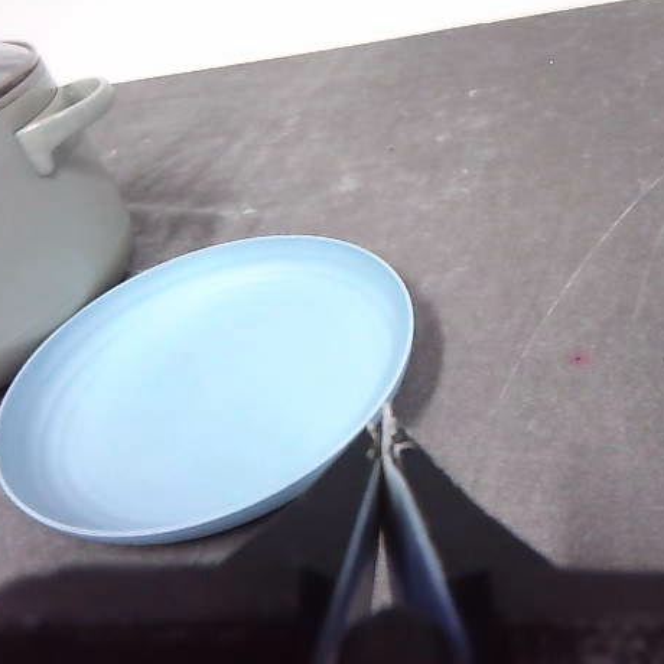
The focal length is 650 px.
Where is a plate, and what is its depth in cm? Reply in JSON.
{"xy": [197, 396], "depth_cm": 31.5}
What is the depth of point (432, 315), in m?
0.335
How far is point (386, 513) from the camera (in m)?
0.113
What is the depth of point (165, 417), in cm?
30.7
